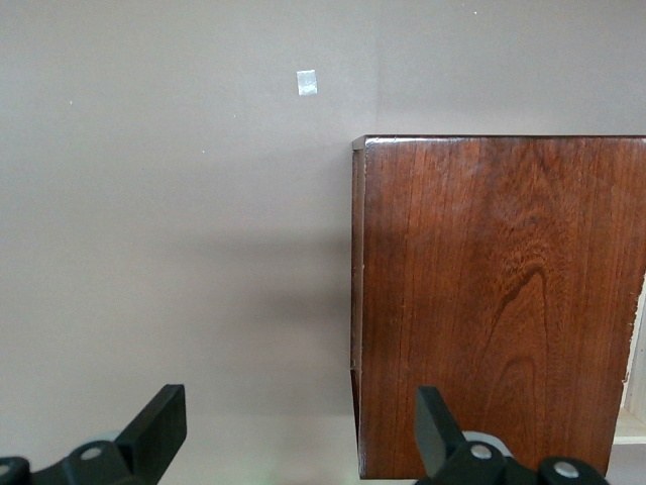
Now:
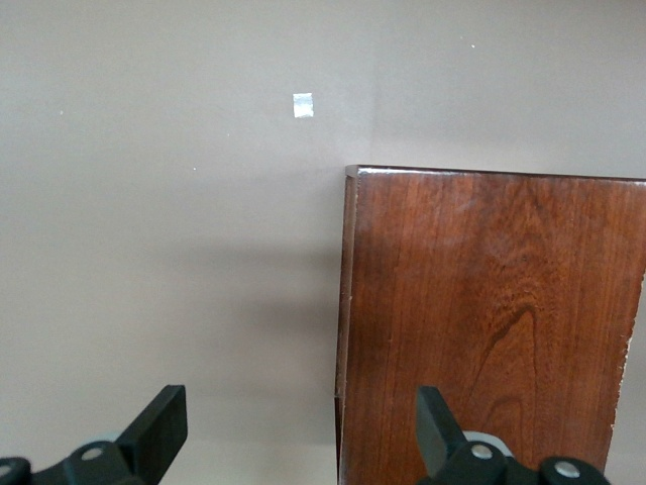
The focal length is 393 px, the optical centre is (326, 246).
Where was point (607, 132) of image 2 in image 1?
[615, 93]
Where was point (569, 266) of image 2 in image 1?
[577, 226]
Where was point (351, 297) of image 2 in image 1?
[364, 266]
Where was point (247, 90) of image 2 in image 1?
[251, 70]
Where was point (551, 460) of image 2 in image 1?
on the gripper
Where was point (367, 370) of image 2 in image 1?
[382, 336]
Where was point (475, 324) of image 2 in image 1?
[486, 287]
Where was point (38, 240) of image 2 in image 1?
[57, 229]
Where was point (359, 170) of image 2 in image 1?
[367, 140]
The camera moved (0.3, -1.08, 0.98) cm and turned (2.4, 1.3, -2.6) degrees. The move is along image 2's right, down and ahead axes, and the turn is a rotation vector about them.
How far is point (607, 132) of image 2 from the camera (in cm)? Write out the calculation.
Match in image 1: (615, 93)
Lens distortion: small
With the camera's turn undone = (615, 93) rotated by (-2.4, -1.3, 2.6) degrees = (604, 127)
Shift in y = 127 - 132 = -5 px, too small to triangulate
Depth: about 51.9 cm
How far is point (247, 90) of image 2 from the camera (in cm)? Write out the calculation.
Match in image 1: (251, 70)
Lens distortion: small
With the camera's turn undone = (251, 70) rotated by (-2.4, -1.3, 2.6) degrees = (251, 85)
Shift in y = 85 - 90 = -5 px, too small to triangulate
Depth: about 50.6 cm
